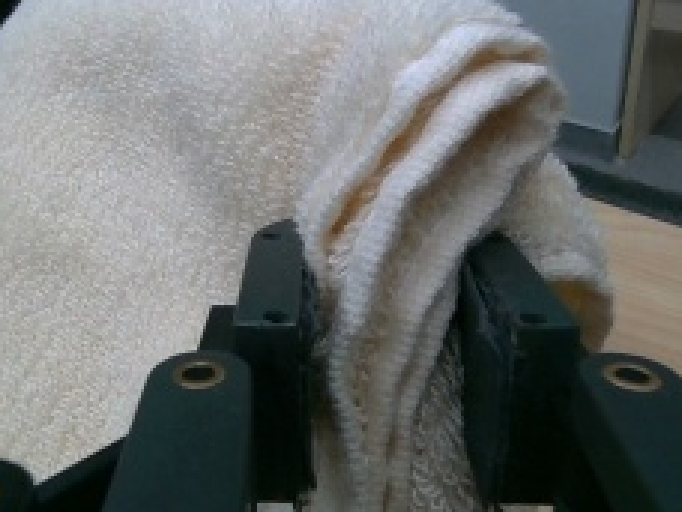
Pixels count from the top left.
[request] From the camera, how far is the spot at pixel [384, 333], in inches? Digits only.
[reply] 3
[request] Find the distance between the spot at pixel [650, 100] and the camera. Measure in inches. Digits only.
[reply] 60
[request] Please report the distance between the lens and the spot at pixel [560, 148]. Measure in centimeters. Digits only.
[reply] 160
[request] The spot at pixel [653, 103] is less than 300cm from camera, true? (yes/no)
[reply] Yes.
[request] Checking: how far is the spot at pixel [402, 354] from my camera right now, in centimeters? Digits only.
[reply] 8
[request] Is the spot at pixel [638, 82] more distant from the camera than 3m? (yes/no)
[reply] No.
